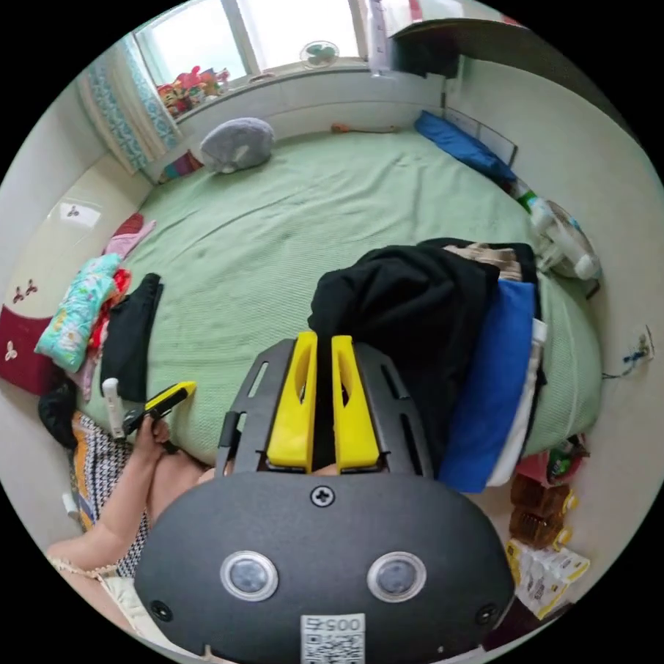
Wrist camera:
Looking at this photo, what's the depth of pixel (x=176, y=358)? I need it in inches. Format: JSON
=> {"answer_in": 16.2}
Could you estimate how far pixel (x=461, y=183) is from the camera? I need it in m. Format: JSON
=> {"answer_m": 0.516}
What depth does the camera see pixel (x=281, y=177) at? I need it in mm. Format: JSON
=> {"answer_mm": 671}
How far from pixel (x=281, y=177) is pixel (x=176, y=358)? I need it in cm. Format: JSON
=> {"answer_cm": 74.4}
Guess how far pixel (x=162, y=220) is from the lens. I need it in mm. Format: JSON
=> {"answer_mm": 725}
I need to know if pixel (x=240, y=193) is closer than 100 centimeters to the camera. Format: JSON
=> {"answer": true}
